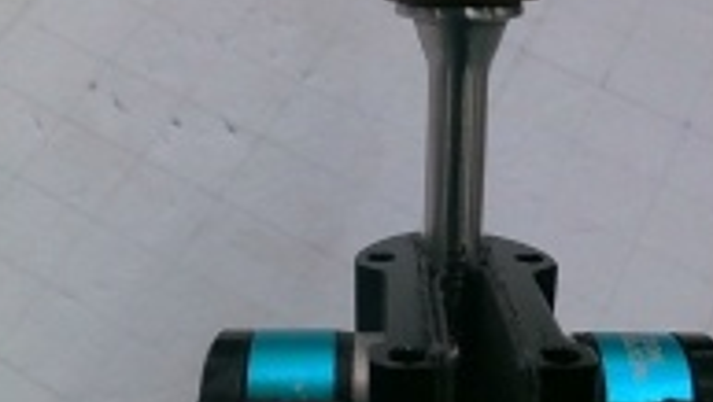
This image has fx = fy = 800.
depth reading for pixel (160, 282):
18.9 cm.
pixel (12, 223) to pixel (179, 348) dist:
5.3 cm.
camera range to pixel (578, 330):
18.5 cm.
